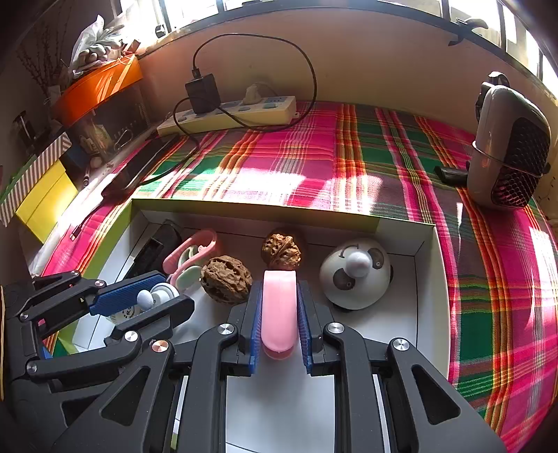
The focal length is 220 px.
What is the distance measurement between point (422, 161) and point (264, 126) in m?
0.22

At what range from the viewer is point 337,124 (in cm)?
27.3

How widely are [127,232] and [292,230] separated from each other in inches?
5.92

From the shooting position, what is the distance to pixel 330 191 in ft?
0.61

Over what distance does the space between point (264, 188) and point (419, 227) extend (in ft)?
0.45

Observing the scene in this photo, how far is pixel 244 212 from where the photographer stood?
140 millimetres

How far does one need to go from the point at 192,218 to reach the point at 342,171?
146mm

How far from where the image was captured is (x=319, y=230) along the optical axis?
0.440 feet

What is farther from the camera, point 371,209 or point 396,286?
point 371,209

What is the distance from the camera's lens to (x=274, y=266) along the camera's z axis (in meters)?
0.12

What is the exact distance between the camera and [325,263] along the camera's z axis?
12.1cm

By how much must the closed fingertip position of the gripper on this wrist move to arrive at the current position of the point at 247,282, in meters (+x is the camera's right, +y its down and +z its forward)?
(-0.019, -0.009, -0.008)

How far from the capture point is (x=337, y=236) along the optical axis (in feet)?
0.44

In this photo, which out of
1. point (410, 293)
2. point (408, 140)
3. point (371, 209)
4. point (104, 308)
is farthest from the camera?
point (408, 140)

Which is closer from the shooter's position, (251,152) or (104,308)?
(104,308)

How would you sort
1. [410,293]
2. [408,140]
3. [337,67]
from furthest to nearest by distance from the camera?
[337,67] > [408,140] > [410,293]

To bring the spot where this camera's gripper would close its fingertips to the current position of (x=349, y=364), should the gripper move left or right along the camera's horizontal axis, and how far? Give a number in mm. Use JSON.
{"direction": "right", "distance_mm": 23}

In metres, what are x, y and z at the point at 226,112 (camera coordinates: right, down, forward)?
(-0.078, -0.187, 0.286)

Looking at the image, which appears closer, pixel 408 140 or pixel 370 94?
pixel 408 140

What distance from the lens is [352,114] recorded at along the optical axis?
29.8 cm

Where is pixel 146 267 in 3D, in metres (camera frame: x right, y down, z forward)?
(-0.094, 0.024, 0.132)

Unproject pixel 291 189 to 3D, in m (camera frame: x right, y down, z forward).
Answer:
(0.012, -0.040, 0.191)

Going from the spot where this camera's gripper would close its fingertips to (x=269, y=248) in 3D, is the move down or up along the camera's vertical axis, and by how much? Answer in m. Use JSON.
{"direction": "up", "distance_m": 0.028}

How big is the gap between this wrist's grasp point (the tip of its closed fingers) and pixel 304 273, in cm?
2.2

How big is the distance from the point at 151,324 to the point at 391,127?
1.185ft

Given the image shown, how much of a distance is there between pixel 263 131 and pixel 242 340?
0.902 feet

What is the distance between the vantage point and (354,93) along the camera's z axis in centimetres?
31.7
